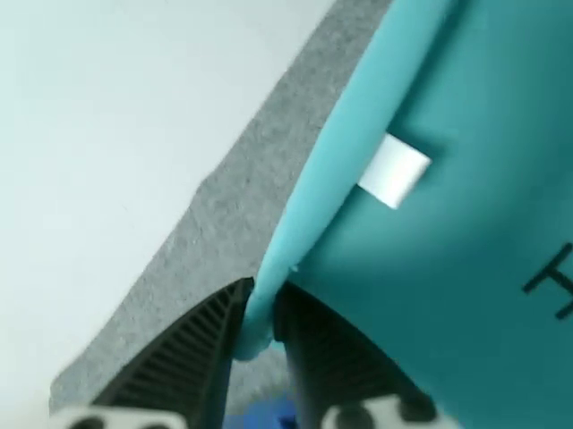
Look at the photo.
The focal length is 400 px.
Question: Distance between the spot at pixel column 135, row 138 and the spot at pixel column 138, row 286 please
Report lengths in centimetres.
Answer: Roughly 17.5 cm

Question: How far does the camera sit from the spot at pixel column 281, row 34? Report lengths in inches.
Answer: Roughly 14.7 in

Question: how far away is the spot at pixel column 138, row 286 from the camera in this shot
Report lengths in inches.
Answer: Roughly 18.2 in

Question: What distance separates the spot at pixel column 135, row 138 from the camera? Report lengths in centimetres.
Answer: Roughly 38.0 cm

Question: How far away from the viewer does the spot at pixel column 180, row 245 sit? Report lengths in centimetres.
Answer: Roughly 42.5 cm

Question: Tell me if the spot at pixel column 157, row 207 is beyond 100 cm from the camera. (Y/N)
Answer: N

